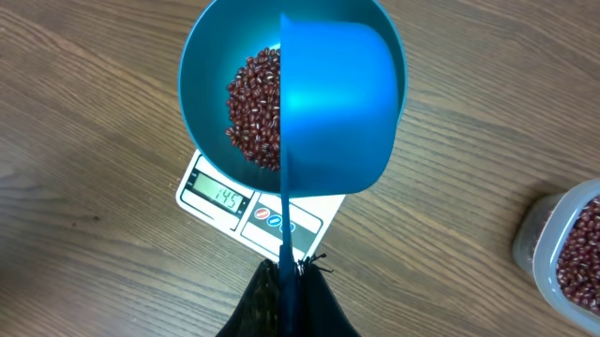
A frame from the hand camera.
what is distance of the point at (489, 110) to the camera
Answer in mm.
Close to 307 mm.
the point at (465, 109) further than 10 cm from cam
yes
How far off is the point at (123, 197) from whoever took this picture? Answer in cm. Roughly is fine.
Estimated at 34 cm.
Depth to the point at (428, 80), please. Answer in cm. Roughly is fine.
Close to 31 cm.
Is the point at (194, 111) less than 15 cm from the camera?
no
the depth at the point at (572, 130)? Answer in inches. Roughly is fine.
Close to 12 in.
